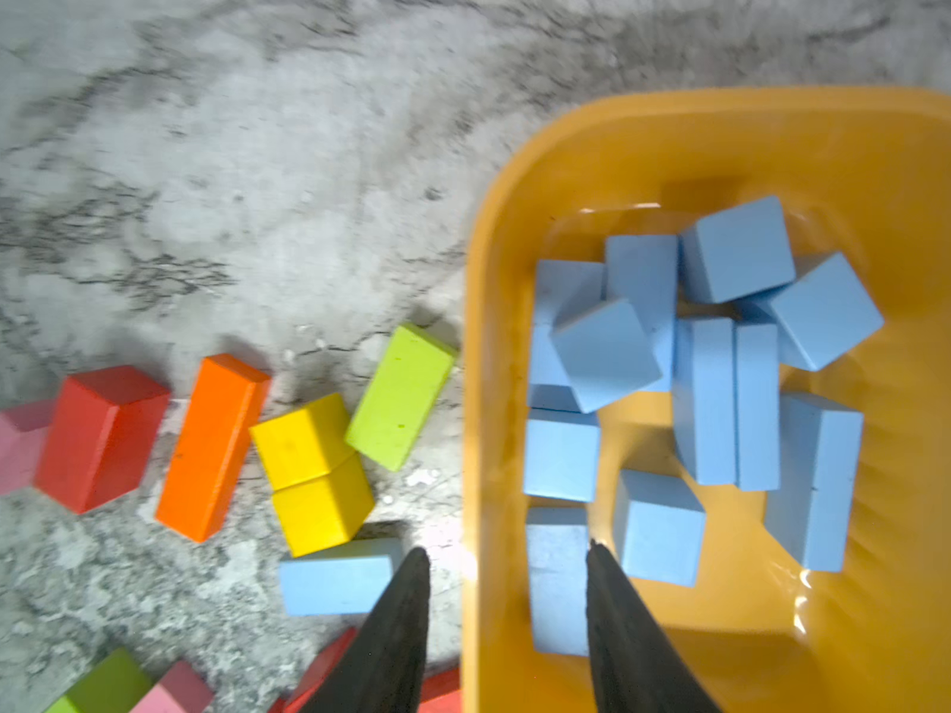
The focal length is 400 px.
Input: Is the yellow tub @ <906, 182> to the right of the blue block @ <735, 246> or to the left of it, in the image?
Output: Right.
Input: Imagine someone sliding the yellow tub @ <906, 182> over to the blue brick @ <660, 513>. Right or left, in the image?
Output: Left.
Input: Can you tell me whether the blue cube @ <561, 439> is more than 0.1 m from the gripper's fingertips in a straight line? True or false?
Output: False.
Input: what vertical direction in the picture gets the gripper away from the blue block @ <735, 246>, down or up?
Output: Down.
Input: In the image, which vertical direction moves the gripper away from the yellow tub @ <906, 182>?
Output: Down.
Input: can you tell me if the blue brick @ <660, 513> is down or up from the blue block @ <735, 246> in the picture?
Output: Down.
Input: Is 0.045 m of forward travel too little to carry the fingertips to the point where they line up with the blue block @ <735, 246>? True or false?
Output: True.
